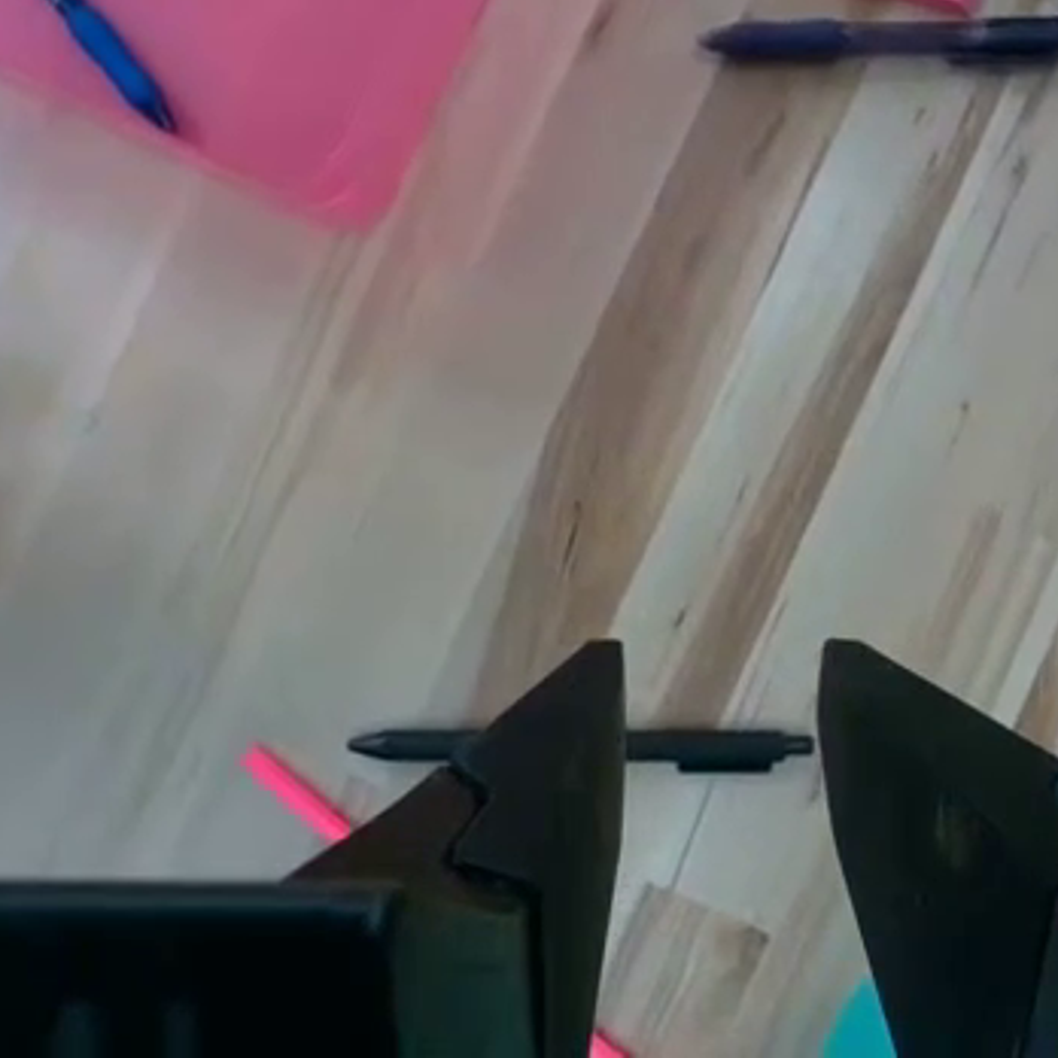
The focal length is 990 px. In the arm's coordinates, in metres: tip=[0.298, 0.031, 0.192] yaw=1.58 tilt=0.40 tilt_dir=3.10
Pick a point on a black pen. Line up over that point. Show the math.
Black pen: at (691, 749)
Spot straight below the gripper: (668, 613)
Offset right in the image ≈ 0.008 m
Offset up in the image ≈ -0.043 m
Image right, in the arm's axes = (cos(yaw), sin(yaw)) = (cos(1.58), sin(1.58)) = (-0.009, 1.000)
Image up, in the arm's axes = (-sin(yaw), cos(yaw)) = (-1.000, -0.009)
Move = offset right × image right + offset up × image up = 0.008 × (-0.009, 1.000) + (-0.043) × (-1.000, -0.009) = (0.043, 0.008) m
Goal = tip + move = (0.298, 0.031) + (0.043, 0.008) = (0.341, 0.039) m
Distance to move = √(0.043² + 0.008²) = 0.044 m
Lined up before the move (within 0.02 m)? 0.044 ≥ 0.02, so no
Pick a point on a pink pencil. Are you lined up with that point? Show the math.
Pink pencil: at (293, 785)
Spot straight below the gripper: (668, 613)
Offset right in the image ≈ -0.120 m
Offset up in the image ≈ -0.055 m
Image right, in the arm's axes = (cos(yaw), sin(yaw)) = (cos(1.58), sin(1.58)) = (-0.009, 1.000)
Image up, in the arm's axes = (-sin(yaw), cos(yaw)) = (-1.000, -0.009)
Move = offset right × image right + offset up × image up = -0.120 × (-0.009, 1.000) + (-0.055) × (-1.000, -0.009) = (0.056, -0.120) m
Goal = tip + move = (0.298, 0.031) + (0.056, -0.120) = (0.354, -0.089) m
Distance to move = √(0.056² + (-0.120)²) = 0.132 m
Lined up (within 0.02 m)? 0.132 ≥ 0.02, so no
